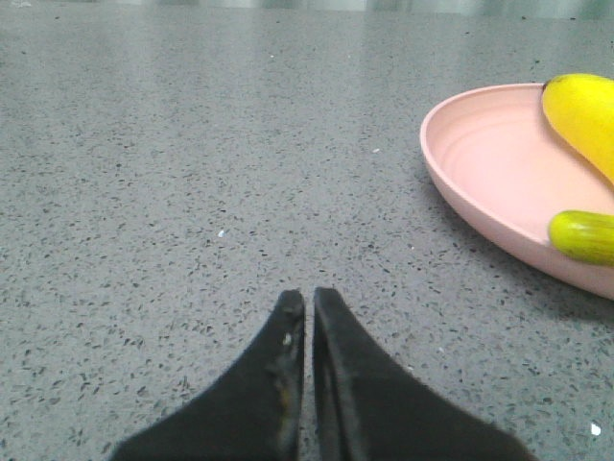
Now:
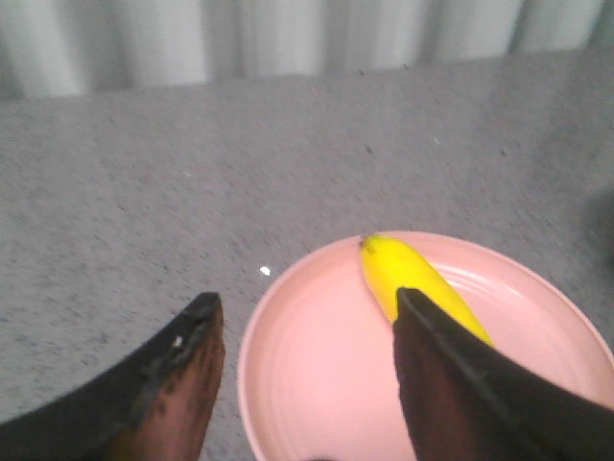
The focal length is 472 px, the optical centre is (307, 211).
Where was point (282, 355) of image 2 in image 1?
[449, 154]
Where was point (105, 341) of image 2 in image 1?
[274, 132]
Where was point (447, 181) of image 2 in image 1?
out of view
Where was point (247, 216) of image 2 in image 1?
[408, 85]
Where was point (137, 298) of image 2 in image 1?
[303, 114]
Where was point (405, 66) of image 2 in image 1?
[572, 20]
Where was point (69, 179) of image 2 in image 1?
[244, 49]
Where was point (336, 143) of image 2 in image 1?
[499, 54]
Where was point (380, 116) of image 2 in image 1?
[546, 45]
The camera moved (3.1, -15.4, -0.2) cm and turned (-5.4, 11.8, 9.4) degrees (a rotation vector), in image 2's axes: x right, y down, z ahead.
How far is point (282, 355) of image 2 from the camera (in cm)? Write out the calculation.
Same point in image 1: (449, 154)
Lens distortion: small
With the camera's turn undone = (449, 154) rotated by (5.4, -11.8, -9.4) degrees = (335, 97)
Parallax in y = 97 - 355 = -258 px
Pixels from centre = 97 - 211 = -114 px
Depth = (focal length * move down - pixels from centre * move ahead) / parallax = (472 * (-15.4) - (-114) * (-0.2)) / (-258) = (-7268.8 - 22.8) / (-258) = -7291.6 / (-258) = 28.3 cm
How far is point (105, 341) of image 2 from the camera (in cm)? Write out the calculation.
Same point in image 1: (274, 132)
Lens distortion: small
With the camera's turn undone = (274, 132) rotated by (5.4, -11.8, -9.4) degrees = (155, 96)
Parallax in y = 96 - 341 = -245 px
Pixels from centre = 96 - 211 = -115 px
Depth = (focal length * move down - pixels from centre * move ahead) / parallax = (472 * (-15.4) - (-115) * (-0.2)) / (-245) = (-7268.8 - 23) / (-245) = -7291.8 / (-245) = 29.8 cm
